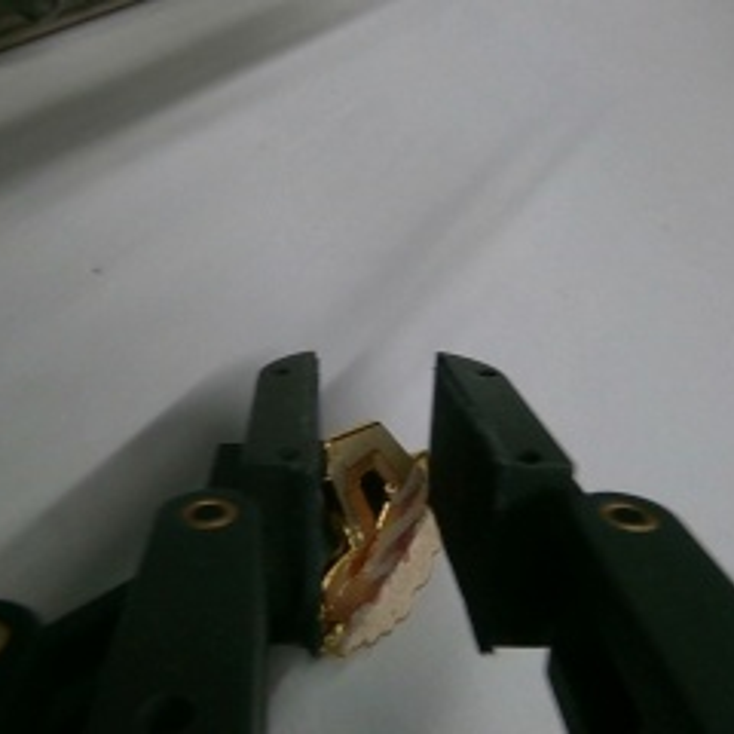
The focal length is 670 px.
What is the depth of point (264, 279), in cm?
13.4
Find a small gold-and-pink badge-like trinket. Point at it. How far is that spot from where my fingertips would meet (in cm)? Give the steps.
Where the fingertips would meet: pixel (374, 411), depth: about 11.4 cm
Small gold-and-pink badge-like trinket: pixel (377, 512), depth: about 9.0 cm
Ahead = object depth - fingertip depth = 9.0 - 11.4 = -2.4 cm
Right of the fingertips: about -0.2 cm
Down from the fingertips: about 1.2 cm
Straight-line distance = sqrt(ahead^2 + right^2 + down^2) = sqrt((-2.4)^2 + (-0.2)^2 + 1.2^2) = 2.7 cm
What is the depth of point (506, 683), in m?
0.11
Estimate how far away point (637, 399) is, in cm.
16.0
